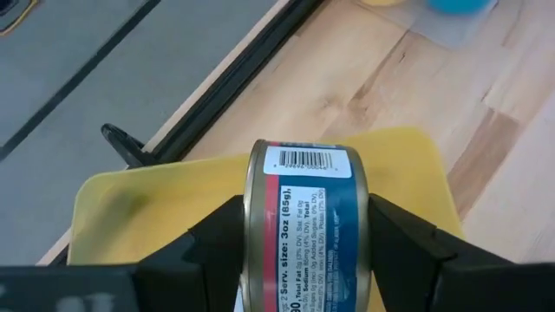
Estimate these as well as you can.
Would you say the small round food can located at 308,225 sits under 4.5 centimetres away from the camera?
Nope
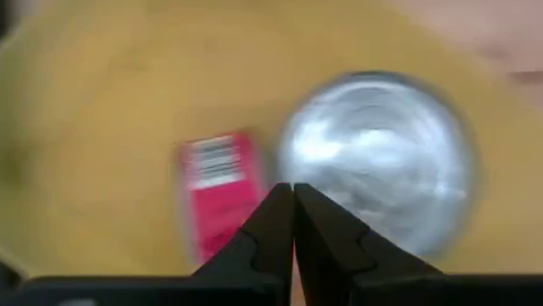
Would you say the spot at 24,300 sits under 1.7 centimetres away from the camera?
Nope
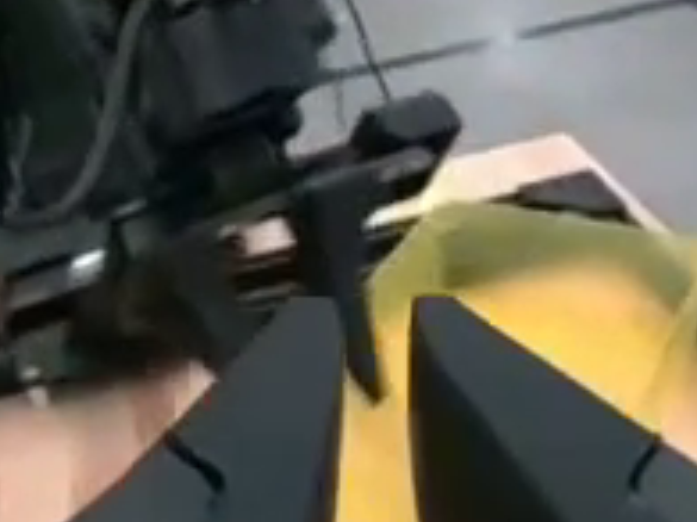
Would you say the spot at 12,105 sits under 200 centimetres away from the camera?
Yep
